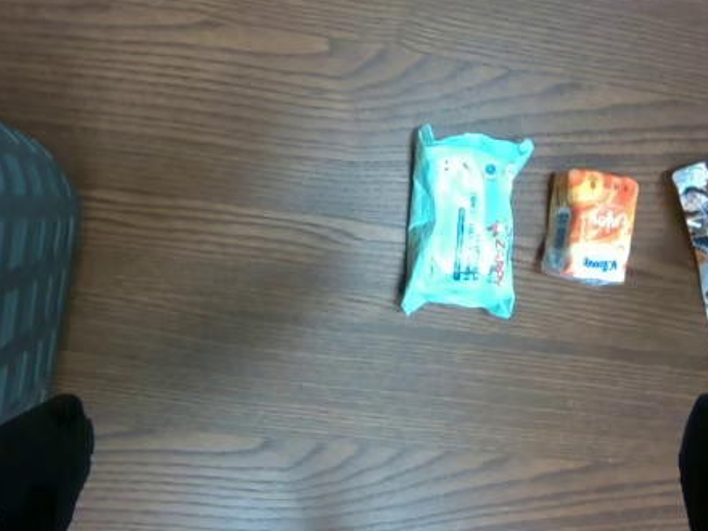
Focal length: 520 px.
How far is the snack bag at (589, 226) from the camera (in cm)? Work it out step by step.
True span ≈ 7.5 cm
Edges: (582, 281), (597, 173)
Span in the image = sqrt((597 - 582)^2 + (281 - 173)^2) = 109 px
Depth = focal length * true span / span in the image = 520 * 7.5 / 109 = 35.8 cm
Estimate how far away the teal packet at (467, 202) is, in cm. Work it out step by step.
True span ≈ 11.7 cm
Edges: (454, 304), (476, 134)
Span in the image = sqrt((476 - 454)^2 + (304 - 134)^2) = 171 px
Depth = focal length * true span / span in the image = 520 * 11.7 / 171 = 35.6 cm
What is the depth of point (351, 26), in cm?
36.2
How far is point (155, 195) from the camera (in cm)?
35.5
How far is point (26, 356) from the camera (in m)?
0.27
